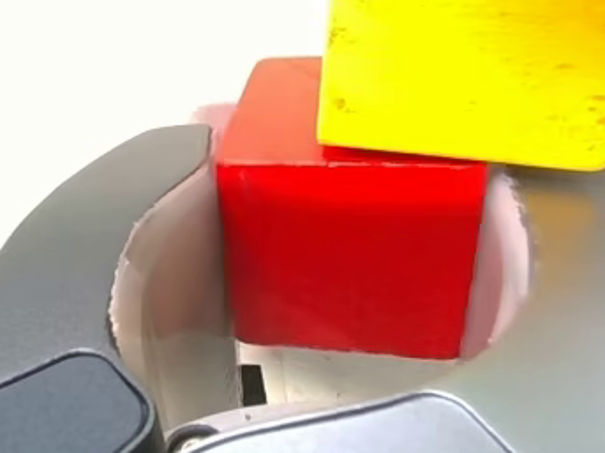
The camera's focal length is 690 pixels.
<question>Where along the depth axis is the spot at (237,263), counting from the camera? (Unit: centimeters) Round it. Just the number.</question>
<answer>11</answer>
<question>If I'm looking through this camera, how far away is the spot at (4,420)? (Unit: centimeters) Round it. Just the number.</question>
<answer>7</answer>
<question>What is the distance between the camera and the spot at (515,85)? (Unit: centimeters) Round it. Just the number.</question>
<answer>9</answer>
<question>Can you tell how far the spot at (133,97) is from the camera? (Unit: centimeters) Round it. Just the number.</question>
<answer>15</answer>
